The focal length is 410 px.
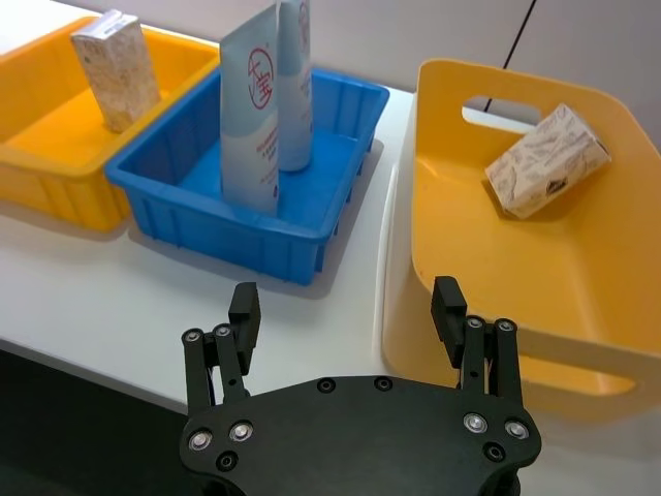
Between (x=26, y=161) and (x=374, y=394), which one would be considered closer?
(x=374, y=394)

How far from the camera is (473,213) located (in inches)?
16.53

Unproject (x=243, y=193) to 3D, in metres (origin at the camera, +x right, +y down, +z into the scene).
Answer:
(-0.068, -0.040, 0.310)

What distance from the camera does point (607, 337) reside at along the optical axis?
321 mm

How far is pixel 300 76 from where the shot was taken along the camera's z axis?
34.4 cm

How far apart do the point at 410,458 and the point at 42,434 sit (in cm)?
98.4

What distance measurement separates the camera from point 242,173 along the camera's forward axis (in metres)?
0.295

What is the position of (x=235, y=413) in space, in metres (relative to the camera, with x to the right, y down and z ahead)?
(-0.027, 0.046, 0.112)

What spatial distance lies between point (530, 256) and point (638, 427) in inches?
6.28

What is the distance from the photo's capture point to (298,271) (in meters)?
0.321

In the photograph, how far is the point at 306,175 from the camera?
43.0 centimetres

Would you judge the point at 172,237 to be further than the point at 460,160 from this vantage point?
No

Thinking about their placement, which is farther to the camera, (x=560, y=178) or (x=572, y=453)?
(x=560, y=178)

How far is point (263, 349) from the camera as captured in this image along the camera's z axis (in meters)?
0.297

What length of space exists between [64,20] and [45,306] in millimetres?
513

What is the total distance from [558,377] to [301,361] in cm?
19.5

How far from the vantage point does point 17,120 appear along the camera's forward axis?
406 mm

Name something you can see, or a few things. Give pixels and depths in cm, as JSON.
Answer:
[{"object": "small beige carton", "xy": [115, 71], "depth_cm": 37.9}, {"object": "leaf-print soft pack", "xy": [547, 159], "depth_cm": 38.3}]
